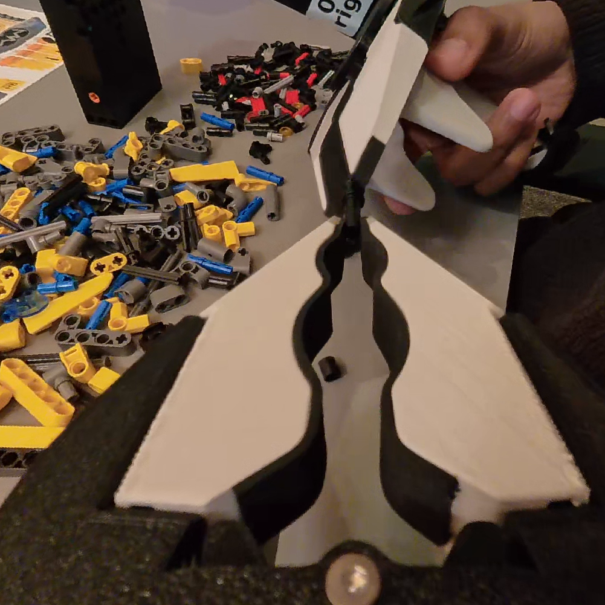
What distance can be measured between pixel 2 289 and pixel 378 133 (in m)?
0.174

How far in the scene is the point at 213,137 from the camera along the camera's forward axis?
0.316 meters

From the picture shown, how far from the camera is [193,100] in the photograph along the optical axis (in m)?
0.343

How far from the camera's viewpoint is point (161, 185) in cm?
27.0

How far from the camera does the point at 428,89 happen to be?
0.596 ft

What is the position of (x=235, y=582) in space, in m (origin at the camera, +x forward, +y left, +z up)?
(0.055, 0.007, -0.029)

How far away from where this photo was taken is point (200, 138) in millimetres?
297

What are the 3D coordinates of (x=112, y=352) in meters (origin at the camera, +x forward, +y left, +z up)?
(0.216, 0.077, -0.019)

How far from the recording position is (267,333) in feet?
0.306

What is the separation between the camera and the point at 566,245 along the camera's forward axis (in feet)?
0.800

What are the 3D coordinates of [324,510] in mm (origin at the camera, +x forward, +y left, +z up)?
(176, -9, -71)

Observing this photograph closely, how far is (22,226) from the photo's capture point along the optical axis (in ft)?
0.840

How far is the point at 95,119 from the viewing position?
32.3 centimetres
